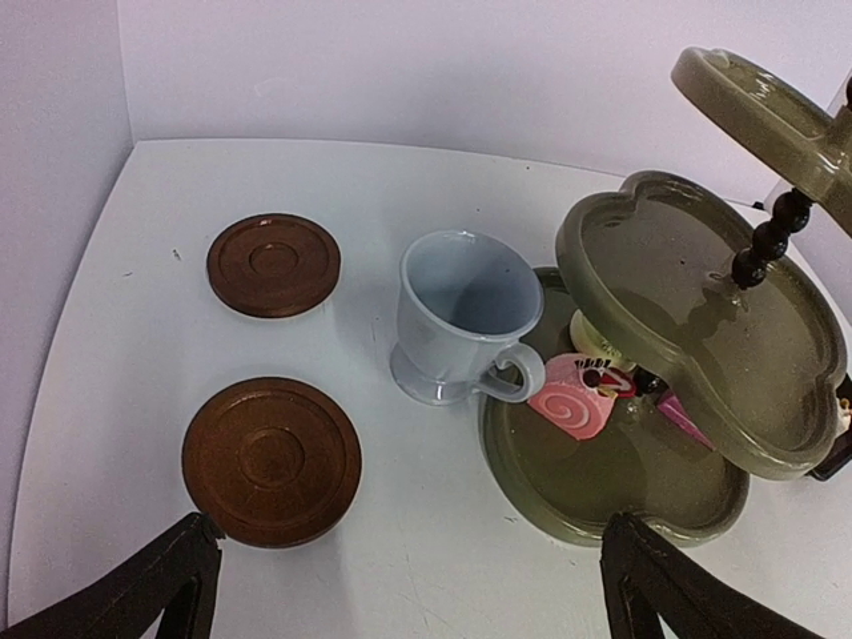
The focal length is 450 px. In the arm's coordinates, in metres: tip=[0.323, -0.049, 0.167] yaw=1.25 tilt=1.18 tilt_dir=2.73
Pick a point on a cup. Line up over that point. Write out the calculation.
Cup: at (471, 298)
Where the gripper would land: (347, 600)
Gap right in the image ≈ 0.065 m
Gap up in the image ≈ 0.190 m
Image right, in the arm's axes = (cos(yaw), sin(yaw)) = (cos(1.25), sin(1.25)) = (0.315, 0.949)
Image up, in the arm's axes = (-sin(yaw), cos(yaw)) = (-0.949, 0.315)
Move = gap right · image right + gap up · image up = 0.065 · (0.315, 0.949) + 0.190 · (-0.949, 0.315) = (-0.160, 0.122) m
Goal = tip + move = (0.323, -0.049) + (-0.160, 0.122) = (0.163, 0.073) m
Distance to move = √((-0.160)² + 0.122²) = 0.201 m
Already lined up (within 0.02 m)? 0.201 ≥ 0.02, so no
